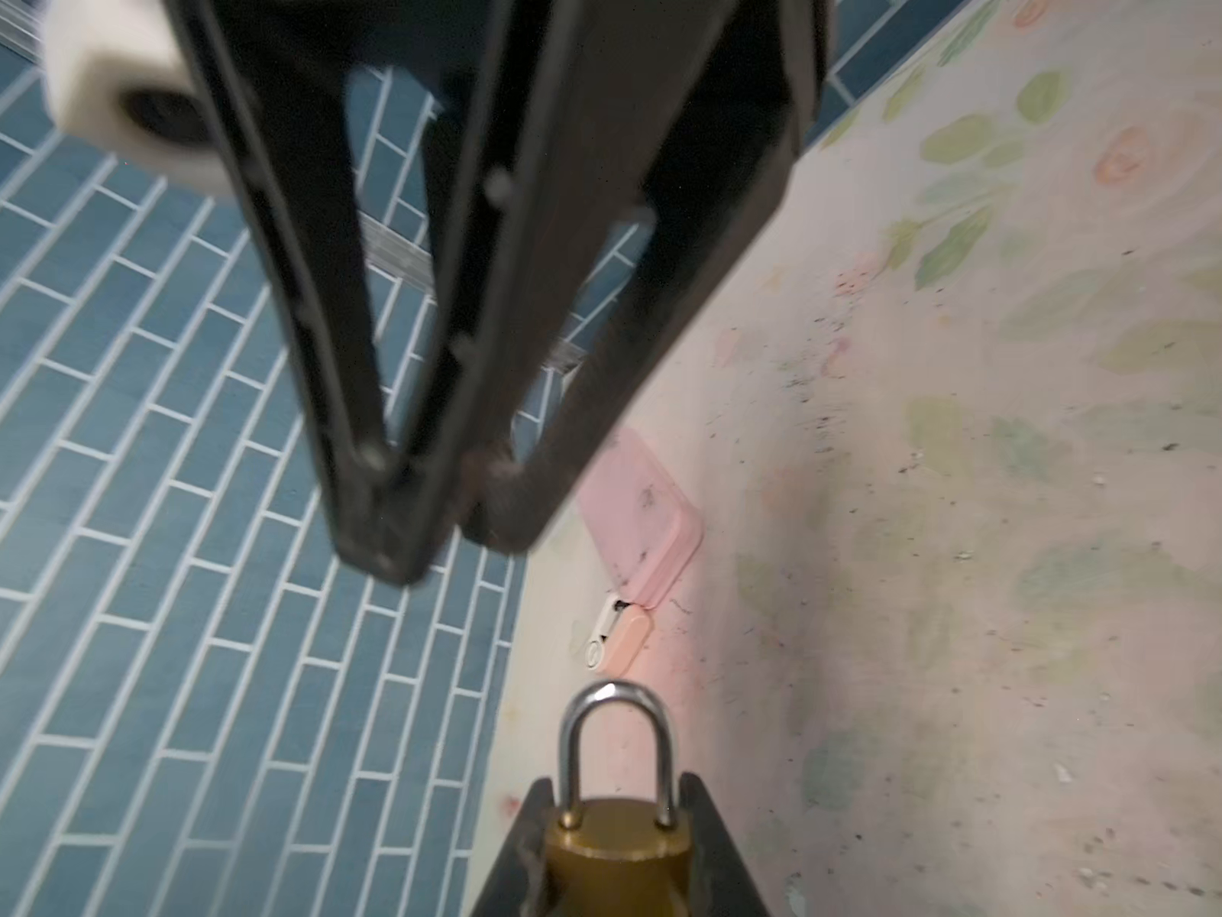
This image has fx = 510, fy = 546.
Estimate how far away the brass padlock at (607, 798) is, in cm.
7.8
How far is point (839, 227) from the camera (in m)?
0.402
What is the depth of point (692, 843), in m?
0.074
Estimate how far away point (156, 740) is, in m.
0.450
